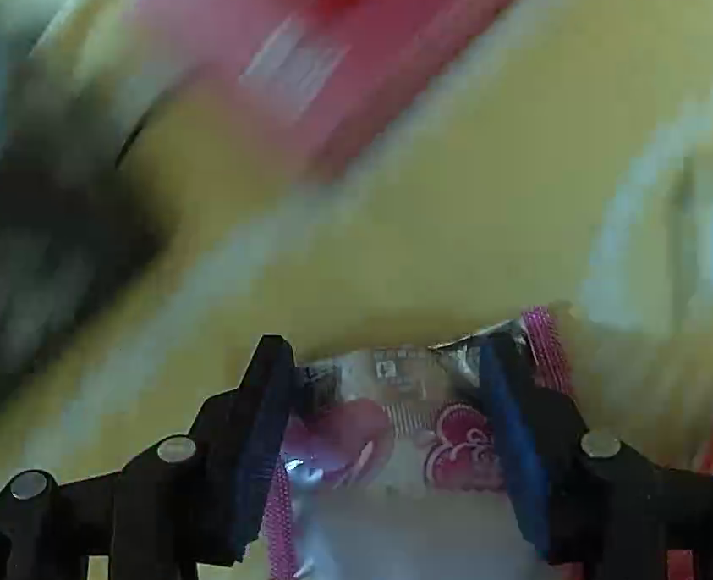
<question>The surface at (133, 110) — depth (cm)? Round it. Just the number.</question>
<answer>18</answer>
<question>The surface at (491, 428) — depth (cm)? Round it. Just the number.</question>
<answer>10</answer>
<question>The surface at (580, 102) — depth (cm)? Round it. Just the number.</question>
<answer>13</answer>
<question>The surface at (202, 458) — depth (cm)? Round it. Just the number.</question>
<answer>9</answer>
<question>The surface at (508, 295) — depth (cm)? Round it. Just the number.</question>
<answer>12</answer>
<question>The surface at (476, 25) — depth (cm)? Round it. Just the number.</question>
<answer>14</answer>
